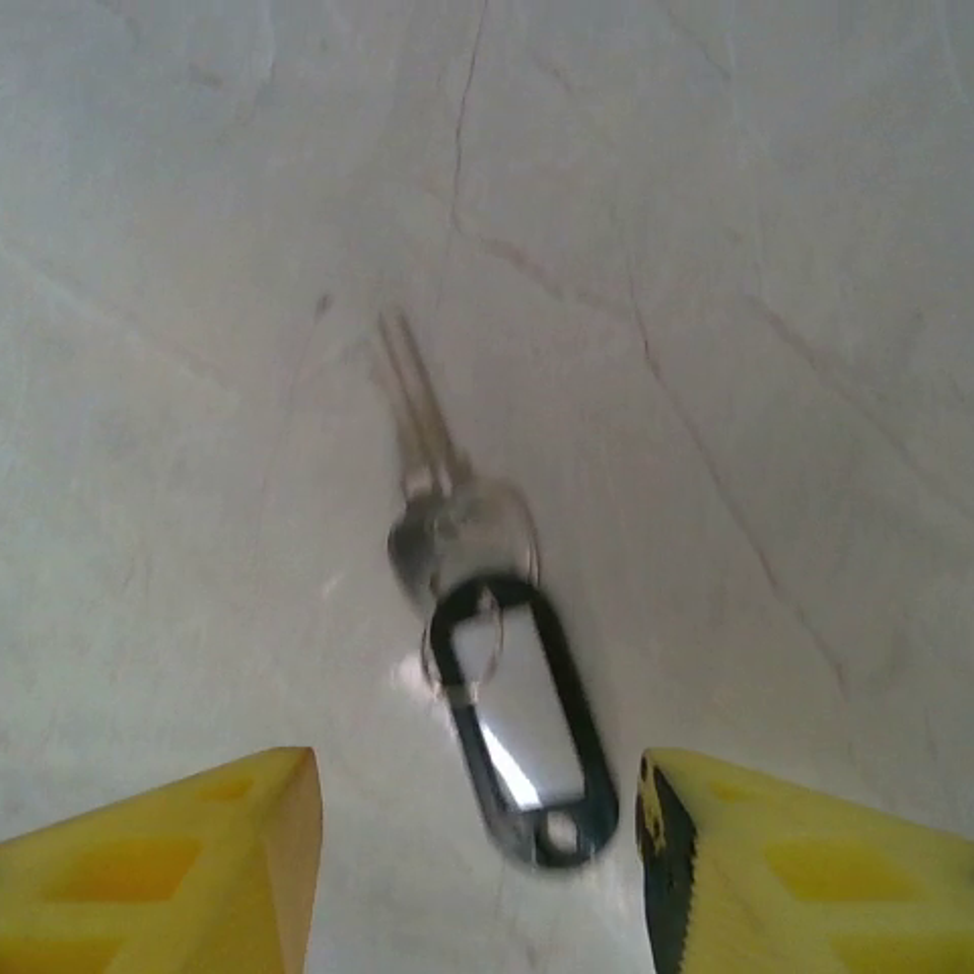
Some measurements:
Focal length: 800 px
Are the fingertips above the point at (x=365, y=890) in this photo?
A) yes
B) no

A)

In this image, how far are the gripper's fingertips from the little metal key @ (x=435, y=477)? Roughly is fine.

2 in

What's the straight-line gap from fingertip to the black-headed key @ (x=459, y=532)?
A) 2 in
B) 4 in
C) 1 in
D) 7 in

A)

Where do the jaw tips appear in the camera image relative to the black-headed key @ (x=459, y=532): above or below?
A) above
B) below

B)

